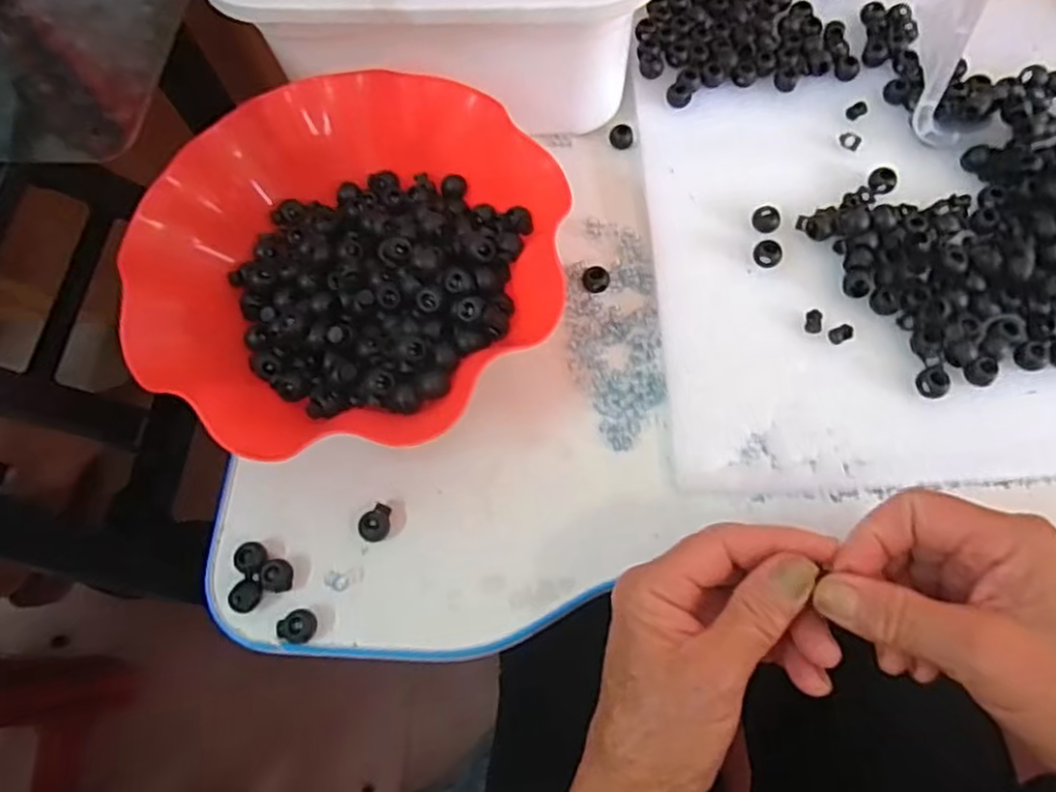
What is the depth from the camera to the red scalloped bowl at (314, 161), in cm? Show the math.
Opposite edges: (116, 265), (561, 265)
Physical size across the line of sight ~ 24.5 cm
Size in the image = 561 - 116 = 445 px
Focal length ~ 720 px
Depth = focal length * physical size / size in the image = 720 * 24.5 / 445 = 39.6 cm
